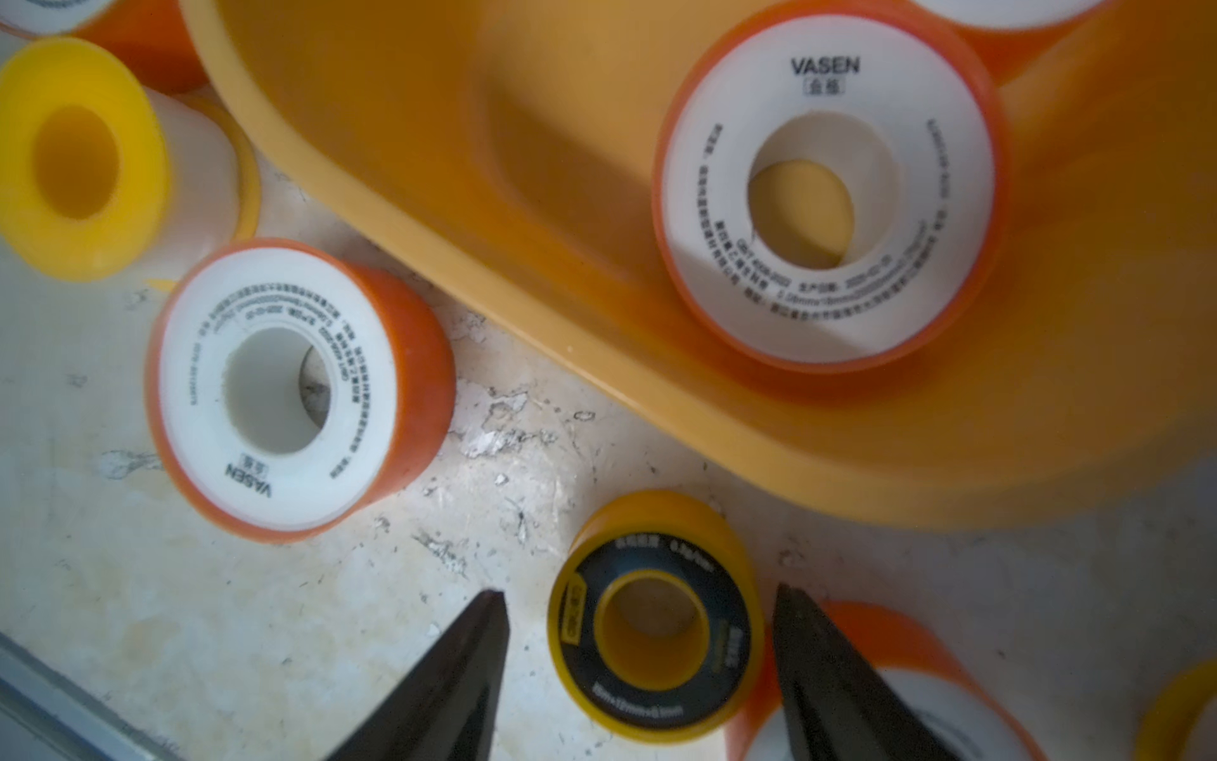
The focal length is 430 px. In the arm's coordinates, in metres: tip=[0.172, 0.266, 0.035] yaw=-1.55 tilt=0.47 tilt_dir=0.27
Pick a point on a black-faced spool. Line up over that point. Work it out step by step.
Black-faced spool: pixel (659, 638)
Where the gripper would land: (631, 595)
Gap right in the image ≈ 0.006 m
Gap up in the image ≈ -0.018 m
Image right, in the arm's axes = (cos(yaw), sin(yaw)) = (cos(-1.55), sin(-1.55)) = (0.021, -1.000)
Image up, in the arm's axes = (-sin(yaw), cos(yaw)) = (1.000, 0.021)
Move = gap right × image right + gap up × image up = 0.006 × (0.021, -1.000) + (-0.018) × (1.000, 0.021) = (-0.018, -0.006) m
New position = tip + move = (0.172, 0.266) + (-0.018, -0.006) = (0.154, 0.260) m
Distance to move = √((-0.018)² + (-0.006)²) = 0.019 m
Already lined up (within 0.02 m)? 0.019 < 0.02, so yes
